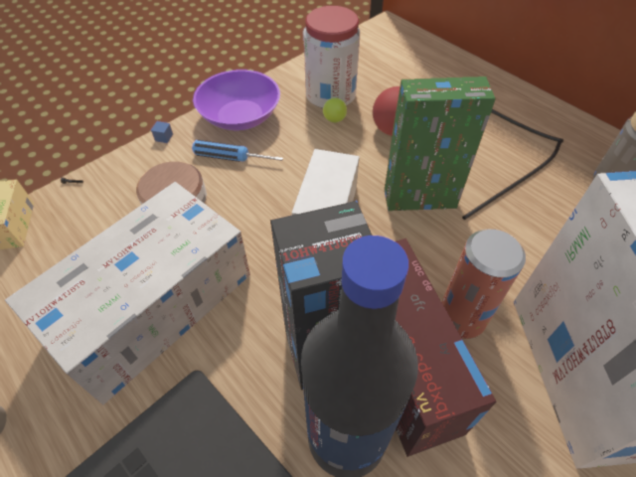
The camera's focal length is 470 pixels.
- Is the distance from the camera to the box located at x=133, y=290 smaller than the distance from the camera to point x=20, y=67?
- yes
- Is the distance from the camera to point x=41, y=312 smaller than the distance from the camera to the screwdriver located at x=225, y=151?
- yes
- Is the distance from the camera to point x=380, y=434 smaller than the distance from the camera to the jar located at x=331, y=55?
- yes
- Is the distance from the camera to the block located at x=162, y=132 smaller than the distance from the camera to point x=185, y=403?
- no
- Is the distance from the camera to point x=381, y=201 smaller than the distance from the camera to point x=229, y=267?
- no
- How far off is the jar located at x=331, y=55 from the box located at x=133, y=290?
- They're about 425 millimetres apart.
- What distance separates point x=63, y=383 from the camera?
- Around 491 millimetres.
